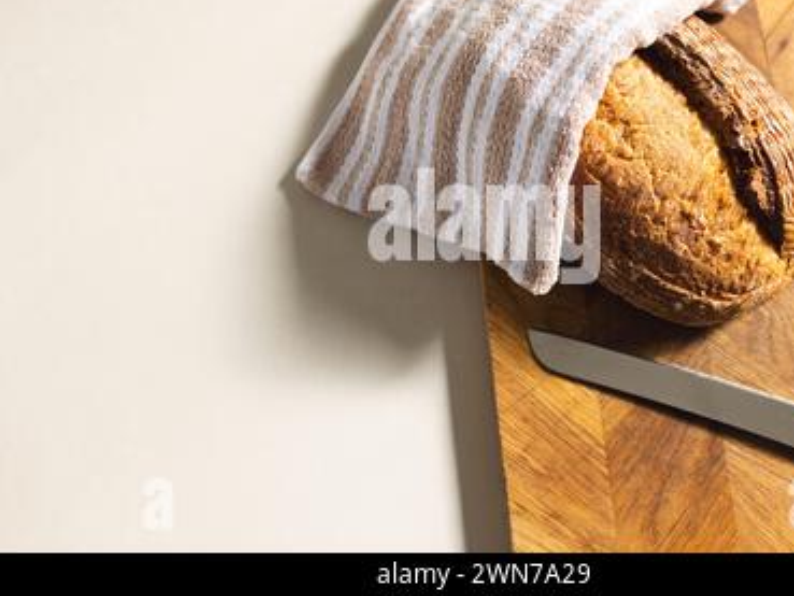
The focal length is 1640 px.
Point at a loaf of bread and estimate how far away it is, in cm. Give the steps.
Position in the image: (704, 181)
Edges: (668, 35), (736, 315)
Size in the image = √((736 - 668)² + (315 - 35)²) = 288 px
True size ≈ 15.0 cm
Depth = focal length · true size / size in the image = 1640 · 15.0 / 288 = 85.4 cm
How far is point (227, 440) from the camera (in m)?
0.92
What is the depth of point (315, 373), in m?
0.93
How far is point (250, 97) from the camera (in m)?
1.00
